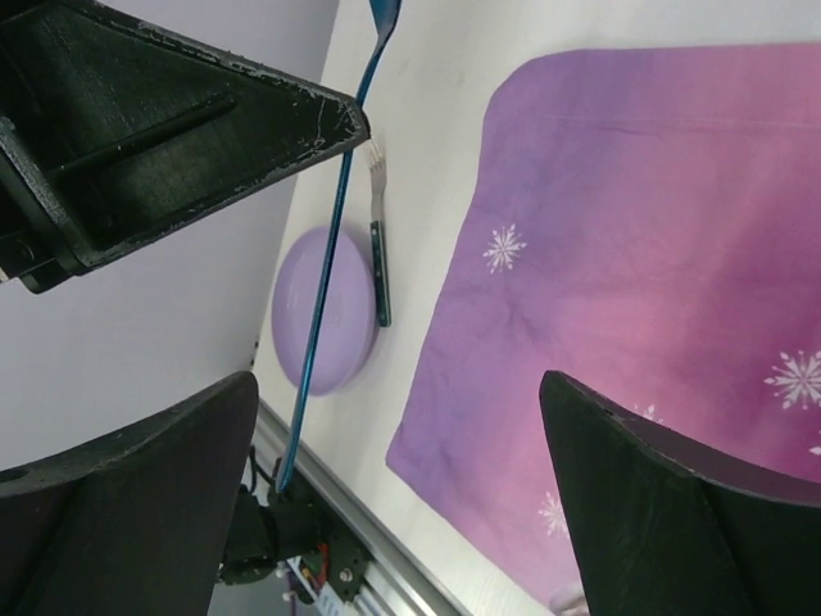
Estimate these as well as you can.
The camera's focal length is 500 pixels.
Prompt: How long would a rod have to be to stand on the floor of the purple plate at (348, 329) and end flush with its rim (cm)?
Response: 1.1

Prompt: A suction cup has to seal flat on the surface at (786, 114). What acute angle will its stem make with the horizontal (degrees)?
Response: 89

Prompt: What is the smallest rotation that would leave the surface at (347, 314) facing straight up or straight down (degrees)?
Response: 4

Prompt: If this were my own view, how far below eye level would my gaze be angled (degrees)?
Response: 44

